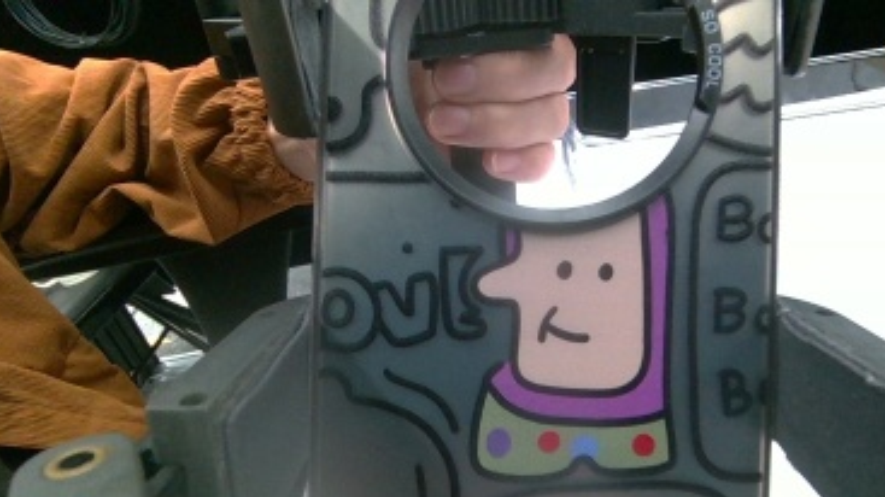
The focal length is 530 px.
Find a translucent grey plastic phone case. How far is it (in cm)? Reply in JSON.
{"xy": [548, 363], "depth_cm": 8.0}
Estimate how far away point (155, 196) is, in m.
0.33
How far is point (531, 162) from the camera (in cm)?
17.0
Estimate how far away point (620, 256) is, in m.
0.08
